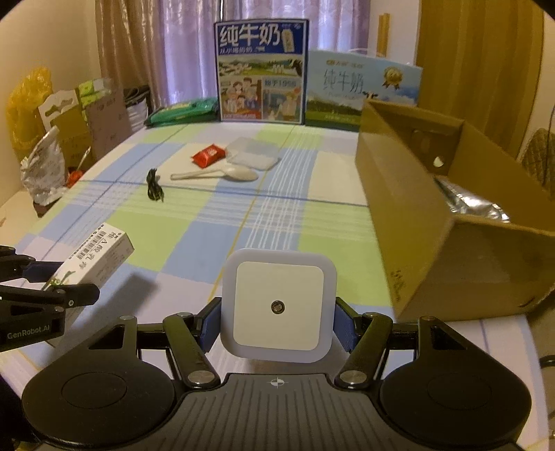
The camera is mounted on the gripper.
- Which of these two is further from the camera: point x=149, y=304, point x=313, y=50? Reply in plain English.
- I think point x=313, y=50.
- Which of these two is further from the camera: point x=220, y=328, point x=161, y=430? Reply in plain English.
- I think point x=220, y=328.
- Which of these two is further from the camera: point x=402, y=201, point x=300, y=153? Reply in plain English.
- I think point x=300, y=153.
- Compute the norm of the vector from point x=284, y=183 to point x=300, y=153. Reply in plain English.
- About 12.0 centimeters, straight-line.
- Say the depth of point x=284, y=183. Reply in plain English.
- It's 40.8 centimeters away.
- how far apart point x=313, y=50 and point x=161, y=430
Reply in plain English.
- I get 64.4 centimeters.
